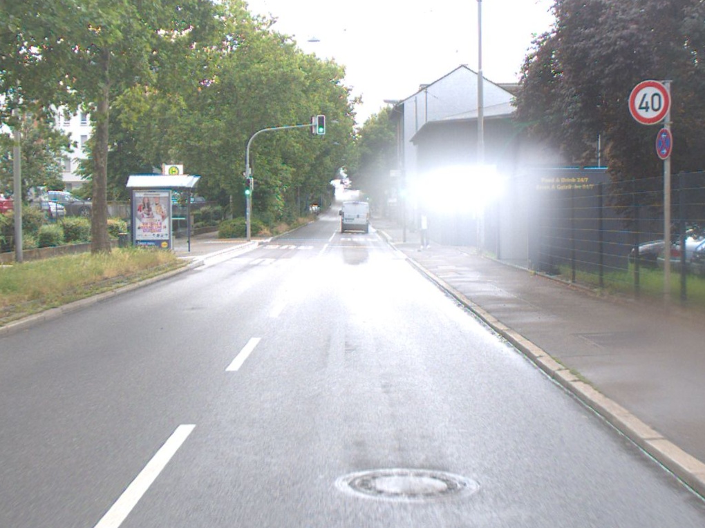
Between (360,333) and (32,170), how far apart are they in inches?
1217

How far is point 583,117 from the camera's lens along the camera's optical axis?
18.9 meters

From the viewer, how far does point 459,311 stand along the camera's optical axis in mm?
18412

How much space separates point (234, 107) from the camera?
69466 mm

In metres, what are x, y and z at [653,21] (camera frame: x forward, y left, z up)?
(15.71, -4.29, 3.30)

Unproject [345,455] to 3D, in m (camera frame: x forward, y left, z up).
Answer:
(7.34, 0.05, -1.19)

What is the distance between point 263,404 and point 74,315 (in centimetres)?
874

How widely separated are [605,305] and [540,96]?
4.94m

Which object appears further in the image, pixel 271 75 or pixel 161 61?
pixel 271 75

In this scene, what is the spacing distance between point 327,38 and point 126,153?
121 feet

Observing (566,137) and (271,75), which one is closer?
(566,137)

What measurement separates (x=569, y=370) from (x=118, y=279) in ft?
48.8

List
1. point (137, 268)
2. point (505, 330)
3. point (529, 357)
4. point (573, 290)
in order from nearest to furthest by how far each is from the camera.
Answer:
point (529, 357) → point (505, 330) → point (573, 290) → point (137, 268)

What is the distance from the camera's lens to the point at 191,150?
6530cm

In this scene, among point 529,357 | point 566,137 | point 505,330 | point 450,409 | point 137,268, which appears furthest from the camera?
point 137,268

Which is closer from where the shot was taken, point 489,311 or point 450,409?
point 450,409

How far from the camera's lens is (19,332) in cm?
1490

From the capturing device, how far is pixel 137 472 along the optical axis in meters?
6.79

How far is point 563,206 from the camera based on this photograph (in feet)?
78.8

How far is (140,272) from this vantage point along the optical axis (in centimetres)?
2621

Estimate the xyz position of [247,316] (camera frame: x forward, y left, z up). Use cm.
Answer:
(1736, 162, -77)

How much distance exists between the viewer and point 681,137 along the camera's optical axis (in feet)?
62.8

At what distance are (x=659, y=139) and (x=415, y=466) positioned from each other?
12308mm
